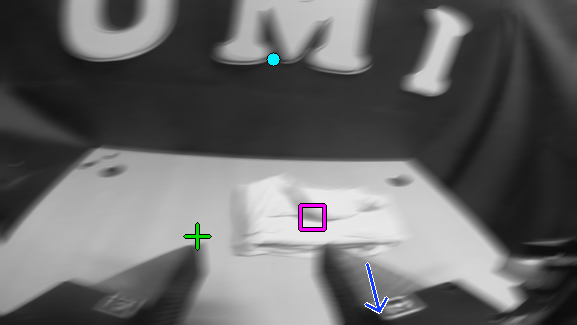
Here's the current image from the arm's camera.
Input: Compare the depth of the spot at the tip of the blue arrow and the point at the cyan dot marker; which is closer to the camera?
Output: spot at the tip of the blue arrow
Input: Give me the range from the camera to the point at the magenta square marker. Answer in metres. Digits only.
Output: 0.481
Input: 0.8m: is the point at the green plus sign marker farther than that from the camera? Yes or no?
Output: No.
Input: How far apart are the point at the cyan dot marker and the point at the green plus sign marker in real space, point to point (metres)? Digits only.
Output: 0.456
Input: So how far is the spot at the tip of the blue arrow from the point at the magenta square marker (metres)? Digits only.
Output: 0.409
